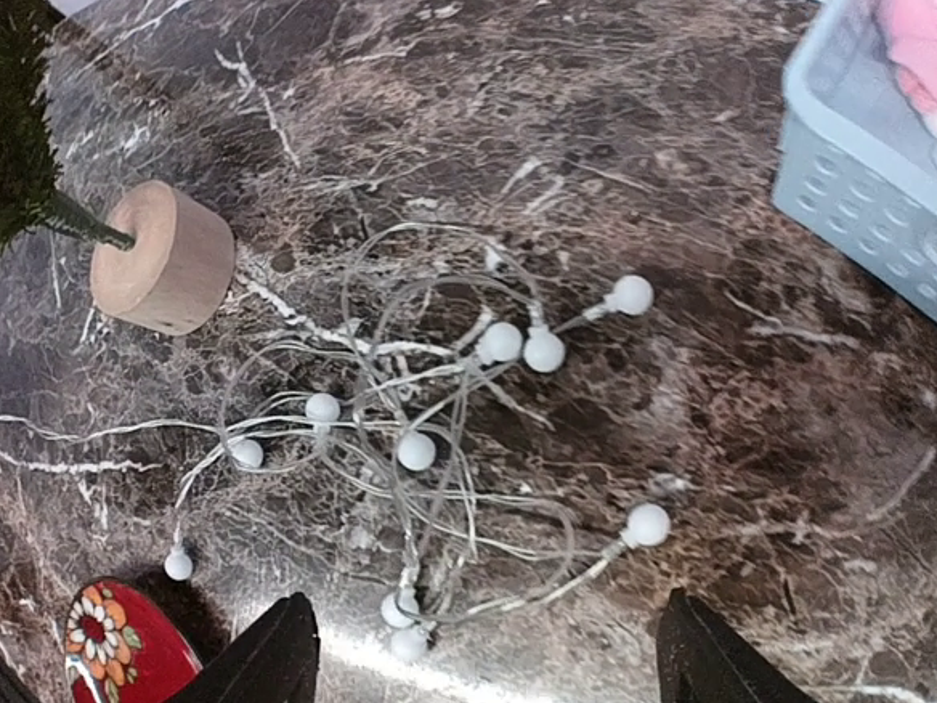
If the camera swivels sideways, in which direction, right or left, is the blue basket located at (x=862, y=182) lost before it is ever centred? left
If the robot's leftward approach in the camera view was meant to end in line with the tree, which error did it make, overshot or stopped short? stopped short
Which direction, right or left, do you sweep the tree to get it farther from the gripper, as the camera sees it? left
